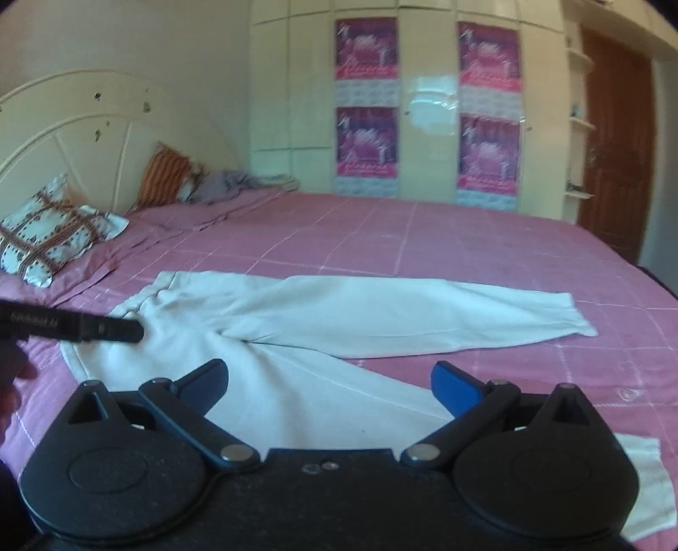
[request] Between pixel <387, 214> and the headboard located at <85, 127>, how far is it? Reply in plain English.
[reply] I get 1185 millimeters.
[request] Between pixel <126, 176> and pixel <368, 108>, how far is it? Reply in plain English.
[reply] I get 1408 millimeters.
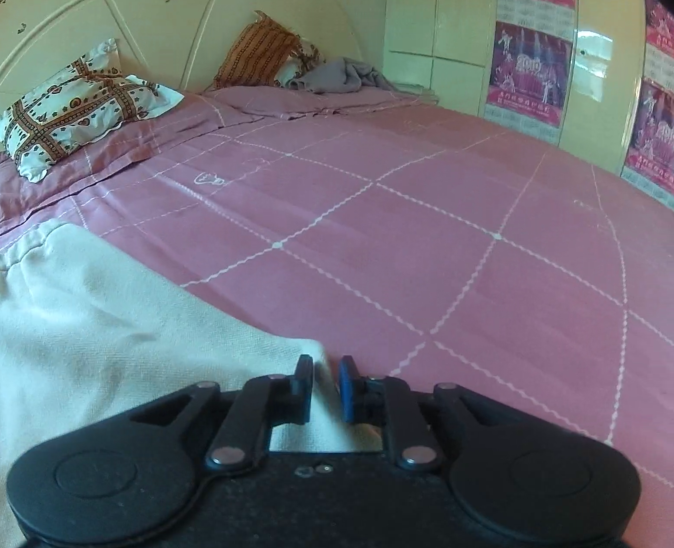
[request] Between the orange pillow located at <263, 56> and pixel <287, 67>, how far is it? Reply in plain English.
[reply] I get 106 millimeters.
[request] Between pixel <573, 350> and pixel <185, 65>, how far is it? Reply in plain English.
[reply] I get 1109 millimeters.
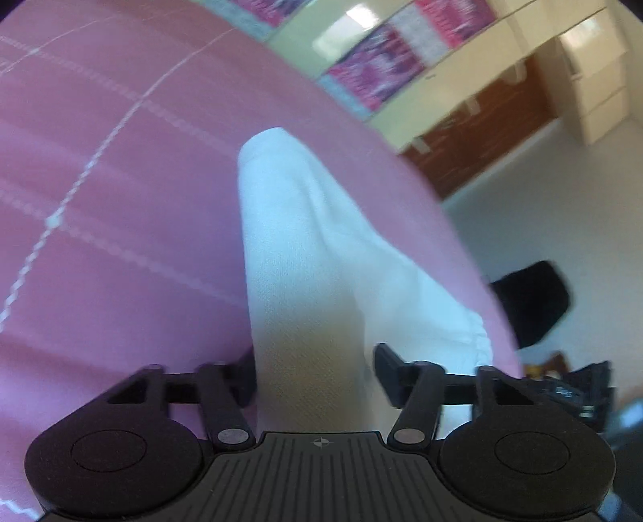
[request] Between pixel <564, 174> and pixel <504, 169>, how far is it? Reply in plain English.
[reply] I get 666 millimeters.
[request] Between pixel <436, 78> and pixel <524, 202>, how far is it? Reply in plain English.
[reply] I get 1592 millimeters.
